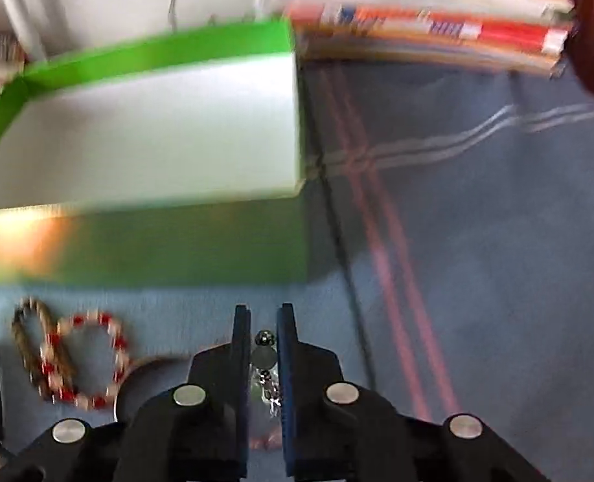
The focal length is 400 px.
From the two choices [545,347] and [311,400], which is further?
[545,347]

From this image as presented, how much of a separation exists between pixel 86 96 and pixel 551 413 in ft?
1.427

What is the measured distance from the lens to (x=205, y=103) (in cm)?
34.1

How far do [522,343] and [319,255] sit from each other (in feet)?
0.419

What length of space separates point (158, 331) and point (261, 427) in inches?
3.15

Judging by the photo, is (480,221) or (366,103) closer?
(480,221)

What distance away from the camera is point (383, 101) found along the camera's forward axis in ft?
1.036

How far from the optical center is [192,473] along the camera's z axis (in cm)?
6.5

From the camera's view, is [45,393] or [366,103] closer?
[45,393]

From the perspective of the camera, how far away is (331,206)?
25.5 centimetres

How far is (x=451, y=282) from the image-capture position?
213 mm

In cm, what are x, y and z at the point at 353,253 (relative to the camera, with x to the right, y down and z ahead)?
(3.3, 0.8, 22.9)

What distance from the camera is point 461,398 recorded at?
17.3cm

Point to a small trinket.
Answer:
[265,357]

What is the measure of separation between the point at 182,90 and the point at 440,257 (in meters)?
0.261

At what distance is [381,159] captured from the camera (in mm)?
278

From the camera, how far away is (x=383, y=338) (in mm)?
197

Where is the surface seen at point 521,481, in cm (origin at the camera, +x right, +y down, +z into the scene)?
(3.9, 4.1, 5.1)
